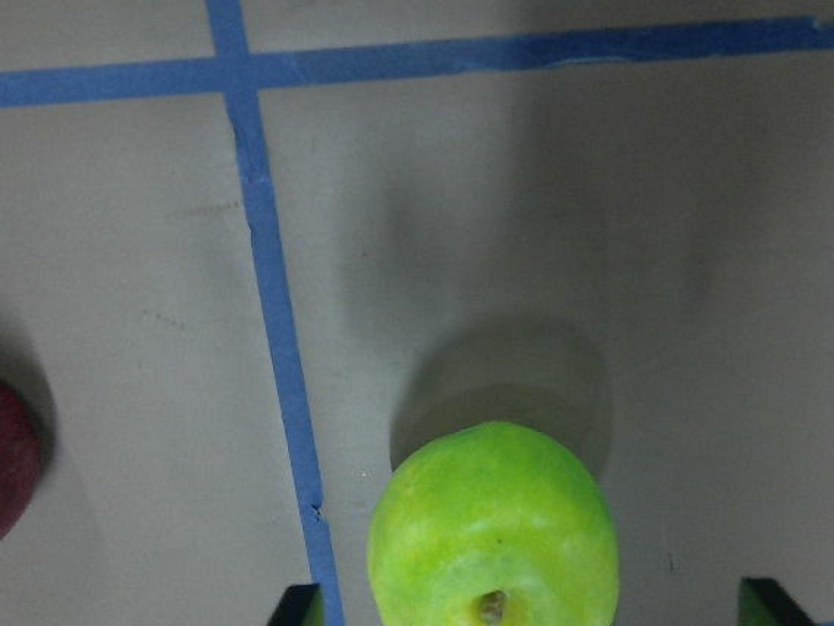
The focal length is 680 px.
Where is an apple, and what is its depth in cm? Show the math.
Location: (494, 578)
Edges: (374, 600), (611, 521)
Size in the image = √((611 - 374)² + (600 - 521)²) = 250 px
Real size ≈ 7.6 cm
Depth = focal length × real size / size in the image = 680 × 7.6 / 250 = 20.7 cm
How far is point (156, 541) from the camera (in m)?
0.262
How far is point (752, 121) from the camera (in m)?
0.215
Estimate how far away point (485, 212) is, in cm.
22.2
